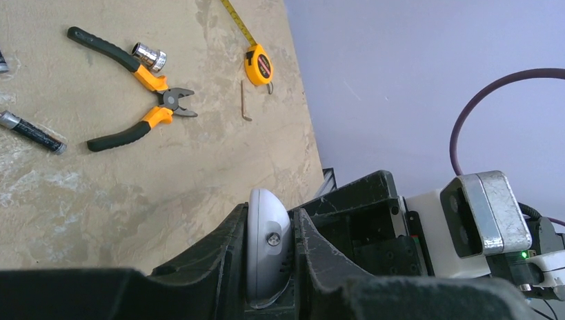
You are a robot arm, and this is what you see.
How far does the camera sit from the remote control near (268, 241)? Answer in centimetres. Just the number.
11.3

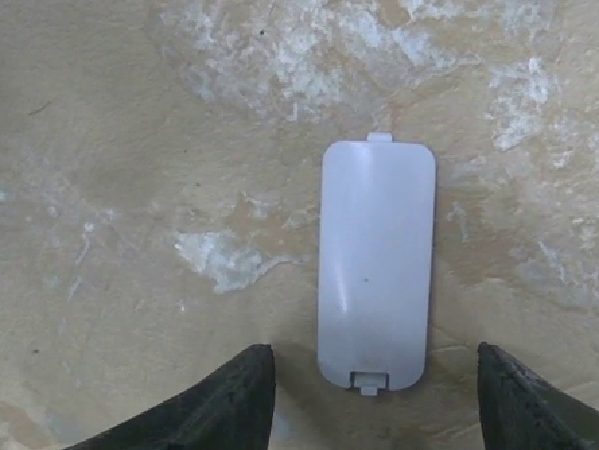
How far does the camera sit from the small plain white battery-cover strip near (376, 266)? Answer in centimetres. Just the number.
14.1

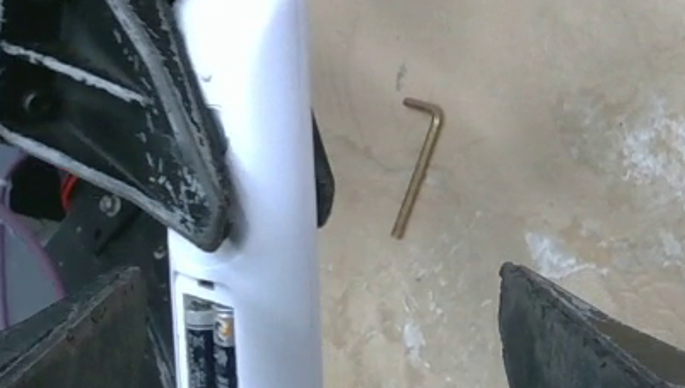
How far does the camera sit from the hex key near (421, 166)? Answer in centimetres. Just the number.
32.9

